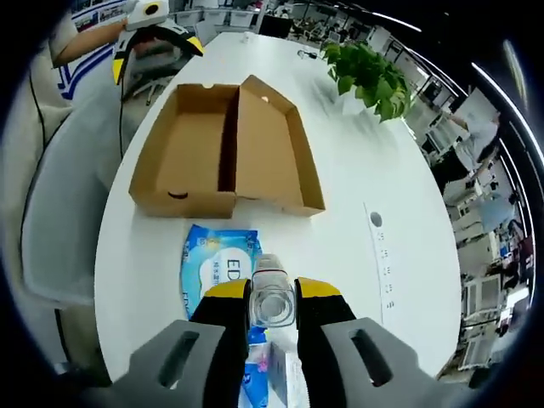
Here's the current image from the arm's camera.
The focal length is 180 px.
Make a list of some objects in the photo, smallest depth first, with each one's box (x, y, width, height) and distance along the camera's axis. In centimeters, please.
blue wipes packet: [180, 224, 82, 95], 22.5 cm
white power strip: [365, 206, 34, 120], 34.1 cm
open cardboard box: [129, 76, 196, 142], 34.8 cm
green potted plant: [321, 42, 90, 80], 39.7 cm

